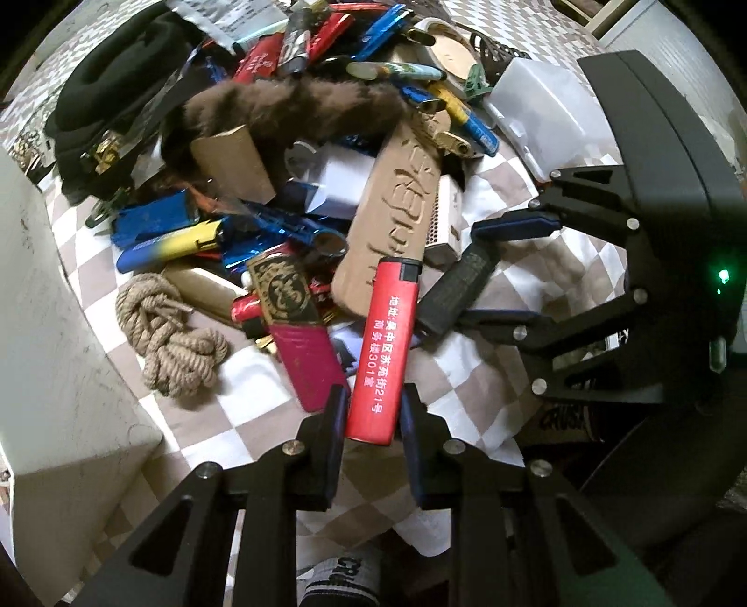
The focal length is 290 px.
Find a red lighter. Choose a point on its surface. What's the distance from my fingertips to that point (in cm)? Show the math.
Where the fingertips would meet: pixel (370, 394), depth ≈ 13.1 cm
Red lighter: pixel (384, 348), depth ≈ 10.2 cm
Forward = object depth - fingertip depth = 10.2 - 13.1 = -2.9 cm
Right of the fingertips ≈ 0.5 cm
Down from the fingertips ≈ -2.4 cm
Total distance = sqrt(forward^2 + right^2 + down^2) = sqrt((-2.9)^2 + 0.5^2 + (-2.4)^2) = 3.8 cm
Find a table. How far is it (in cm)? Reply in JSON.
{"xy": [476, 374], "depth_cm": 12.8}
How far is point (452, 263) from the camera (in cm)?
13.5
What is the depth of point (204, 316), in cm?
11.6
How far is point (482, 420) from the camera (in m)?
0.13
